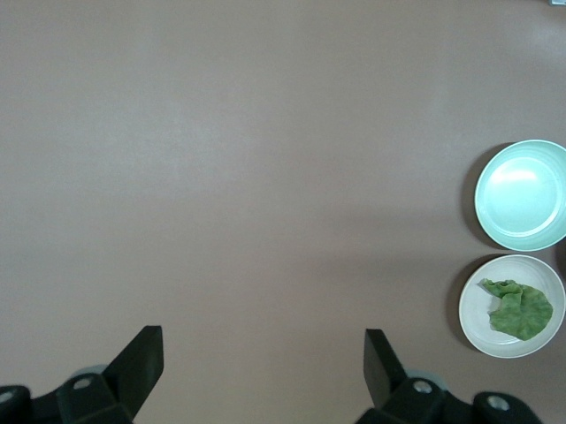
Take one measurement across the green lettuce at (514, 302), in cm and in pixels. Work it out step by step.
True span: about 9.6 cm
Opposite edges: (505, 332), (521, 284)
Apparent span = sqrt((521 - 505)^2 + (332 - 284)^2) = 51 px
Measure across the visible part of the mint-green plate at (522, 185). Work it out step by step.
True span: about 19.4 cm
Opposite edges: (520, 141), (520, 250)
Apparent span = 250 - 141 = 109 px
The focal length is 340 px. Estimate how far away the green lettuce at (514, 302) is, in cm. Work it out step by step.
Distance = focal length * true span / apparent span = 340 * 9.6 / 51 = 64.0 cm
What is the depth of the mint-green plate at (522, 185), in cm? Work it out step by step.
Distance = focal length * true span / apparent span = 340 * 19.4 / 109 = 60.5 cm
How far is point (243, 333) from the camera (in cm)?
64.9
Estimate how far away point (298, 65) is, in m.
0.599
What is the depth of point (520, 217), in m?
0.621
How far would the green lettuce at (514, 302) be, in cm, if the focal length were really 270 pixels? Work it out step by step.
Distance = focal length * true span / apparent span = 270 * 9.6 / 51 = 50.8 cm
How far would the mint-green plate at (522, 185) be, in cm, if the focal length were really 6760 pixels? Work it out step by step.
Distance = focal length * true span / apparent span = 6760 * 19.4 / 109 = 1203.2 cm
